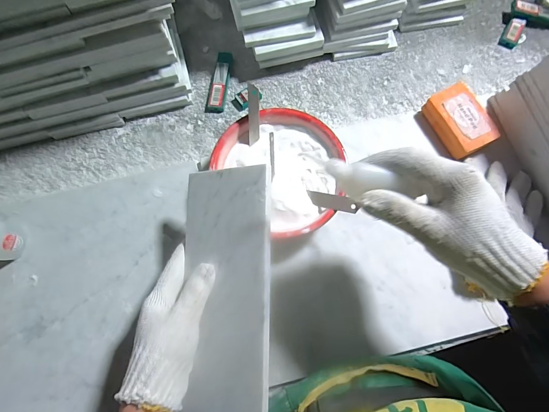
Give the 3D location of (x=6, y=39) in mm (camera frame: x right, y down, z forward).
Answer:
(-277, -172, 323)

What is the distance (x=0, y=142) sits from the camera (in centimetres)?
44.4

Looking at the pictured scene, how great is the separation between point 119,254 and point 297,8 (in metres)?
0.407

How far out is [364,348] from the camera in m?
0.393

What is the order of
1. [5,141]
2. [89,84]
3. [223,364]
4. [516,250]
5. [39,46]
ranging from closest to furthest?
[516,250] < [223,364] < [39,46] < [89,84] < [5,141]

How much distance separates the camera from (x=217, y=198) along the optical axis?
33.3 cm

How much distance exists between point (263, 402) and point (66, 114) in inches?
17.36

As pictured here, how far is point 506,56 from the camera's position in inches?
19.40

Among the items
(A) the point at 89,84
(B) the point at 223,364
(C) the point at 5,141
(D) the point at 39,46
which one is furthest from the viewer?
(C) the point at 5,141

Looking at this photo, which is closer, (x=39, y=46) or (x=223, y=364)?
(x=223, y=364)

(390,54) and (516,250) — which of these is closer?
(516,250)

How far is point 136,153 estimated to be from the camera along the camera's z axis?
0.456 metres

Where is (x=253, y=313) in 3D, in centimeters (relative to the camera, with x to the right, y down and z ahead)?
(-1.9, 10.1, 29.4)

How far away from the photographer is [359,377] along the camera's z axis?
0.307m

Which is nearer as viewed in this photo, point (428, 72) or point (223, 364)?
point (223, 364)

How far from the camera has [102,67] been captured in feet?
1.281

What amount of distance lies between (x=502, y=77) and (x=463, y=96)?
0.116 metres

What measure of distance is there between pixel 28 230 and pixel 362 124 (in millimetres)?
487

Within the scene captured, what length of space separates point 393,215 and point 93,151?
0.425 m

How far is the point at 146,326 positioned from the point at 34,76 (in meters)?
0.324

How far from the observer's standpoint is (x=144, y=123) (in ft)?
1.540

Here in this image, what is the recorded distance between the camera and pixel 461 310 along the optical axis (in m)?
0.386

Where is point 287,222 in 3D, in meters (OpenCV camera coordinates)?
(0.016, 0.020, 0.383)
